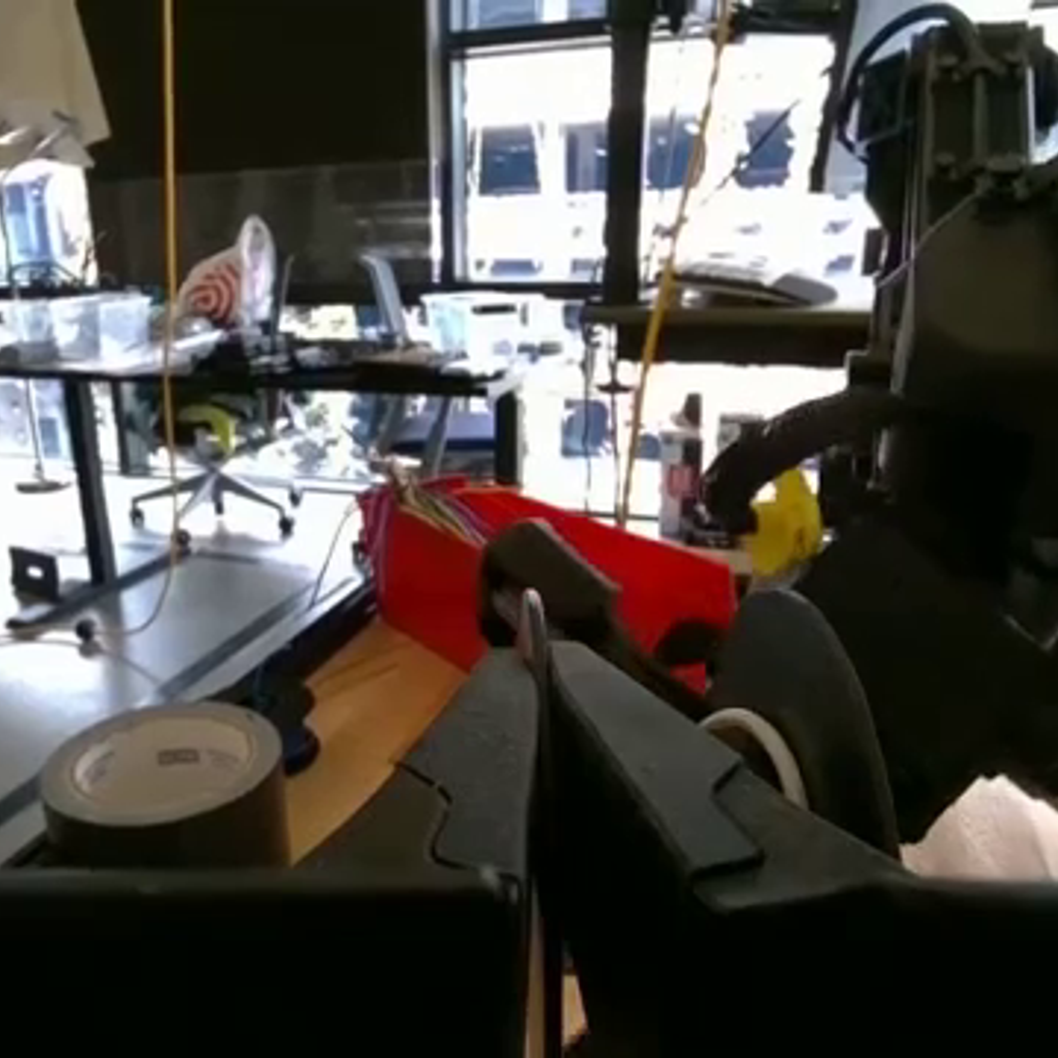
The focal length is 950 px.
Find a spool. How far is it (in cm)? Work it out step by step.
Location: (166, 780)
Endpoints: (42, 784), (283, 784)
Size in the image = 283 - 42 = 241 px
Physical size ≈ 10.4 cm
Distance from the camera = focal length · physical size / size in the image = 950 · 10.4 / 241 = 41.0 cm
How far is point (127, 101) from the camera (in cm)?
375.9
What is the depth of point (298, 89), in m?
3.494
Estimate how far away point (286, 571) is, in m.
3.425
